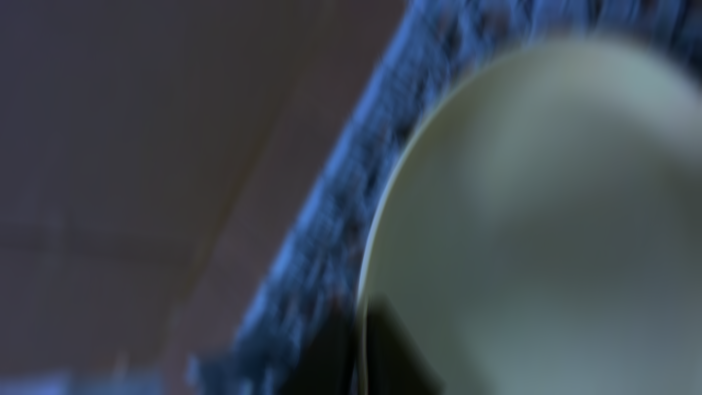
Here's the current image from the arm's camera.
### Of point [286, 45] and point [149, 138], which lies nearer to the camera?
Point [149, 138]

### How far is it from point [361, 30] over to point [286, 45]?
Around 0.10 metres

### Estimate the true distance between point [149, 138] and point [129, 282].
Around 0.20 metres

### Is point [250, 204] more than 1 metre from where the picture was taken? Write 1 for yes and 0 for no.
0

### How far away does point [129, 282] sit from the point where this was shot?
Around 0.47 metres

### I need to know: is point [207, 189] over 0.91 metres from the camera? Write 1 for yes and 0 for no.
0

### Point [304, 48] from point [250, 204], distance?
Around 0.23 metres

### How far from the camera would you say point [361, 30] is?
Around 0.45 metres

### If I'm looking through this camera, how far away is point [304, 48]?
Around 0.50 metres

